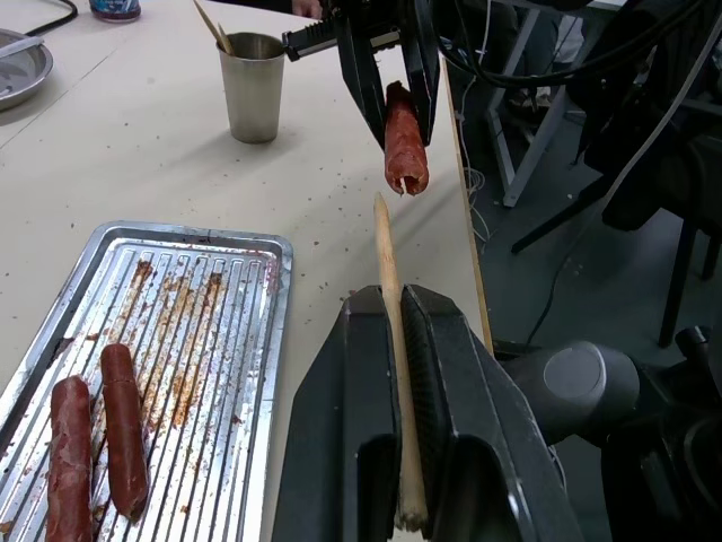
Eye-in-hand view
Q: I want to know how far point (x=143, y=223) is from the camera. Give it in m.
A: about 0.326 meters
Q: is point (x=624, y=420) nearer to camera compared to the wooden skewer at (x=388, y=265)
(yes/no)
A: no
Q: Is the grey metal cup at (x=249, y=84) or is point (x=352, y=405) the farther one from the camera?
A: the grey metal cup at (x=249, y=84)
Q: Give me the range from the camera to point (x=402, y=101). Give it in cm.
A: about 20.7 centimeters
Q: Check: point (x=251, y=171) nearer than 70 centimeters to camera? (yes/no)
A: yes
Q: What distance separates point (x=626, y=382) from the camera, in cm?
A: about 39.4 centimeters
